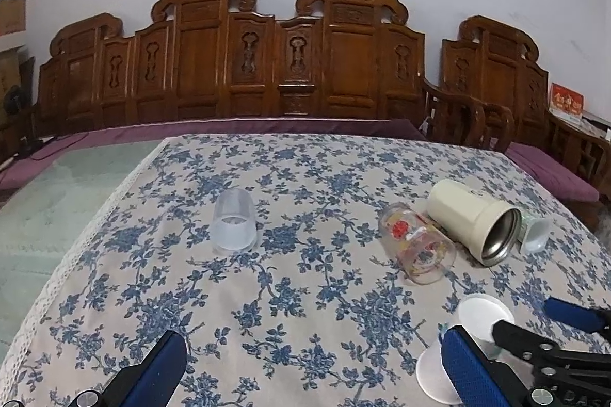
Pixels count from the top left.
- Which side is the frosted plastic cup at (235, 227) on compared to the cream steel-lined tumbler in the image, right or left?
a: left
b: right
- a
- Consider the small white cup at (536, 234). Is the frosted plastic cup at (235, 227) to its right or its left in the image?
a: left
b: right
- a
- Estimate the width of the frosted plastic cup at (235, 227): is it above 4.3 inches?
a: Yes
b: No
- b
